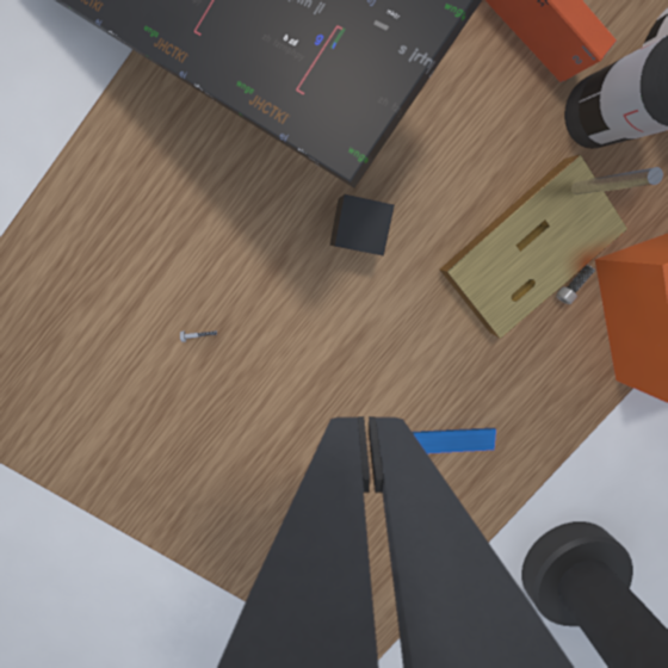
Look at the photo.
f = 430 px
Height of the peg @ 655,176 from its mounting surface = 6.2 centimeters
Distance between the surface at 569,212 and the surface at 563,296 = 5.8 centimeters
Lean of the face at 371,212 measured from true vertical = 90°
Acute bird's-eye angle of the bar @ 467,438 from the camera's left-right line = 0°
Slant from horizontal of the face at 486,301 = 0°
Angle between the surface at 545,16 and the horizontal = 90°
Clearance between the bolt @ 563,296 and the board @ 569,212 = 0.6 centimeters
